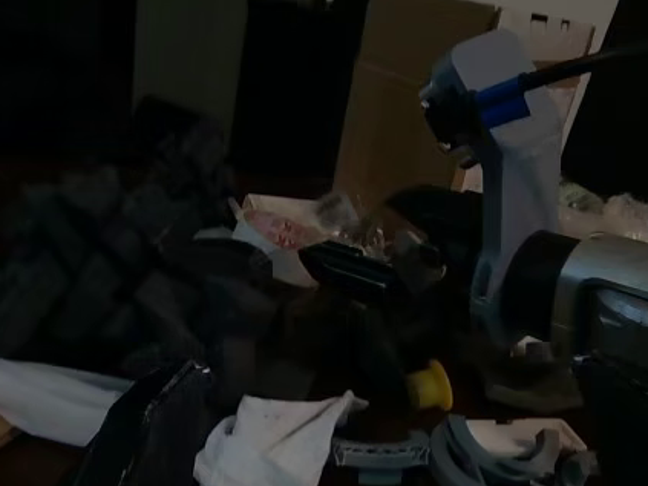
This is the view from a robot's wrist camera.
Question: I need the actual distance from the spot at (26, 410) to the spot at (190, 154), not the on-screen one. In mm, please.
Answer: 273 millimeters

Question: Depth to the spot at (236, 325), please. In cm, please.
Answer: 29.6 centimeters

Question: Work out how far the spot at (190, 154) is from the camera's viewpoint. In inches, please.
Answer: 19.5 inches

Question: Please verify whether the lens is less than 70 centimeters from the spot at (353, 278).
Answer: yes

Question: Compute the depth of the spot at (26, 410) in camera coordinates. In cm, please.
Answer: 26.2 centimeters

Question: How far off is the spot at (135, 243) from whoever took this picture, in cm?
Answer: 32.1 centimeters

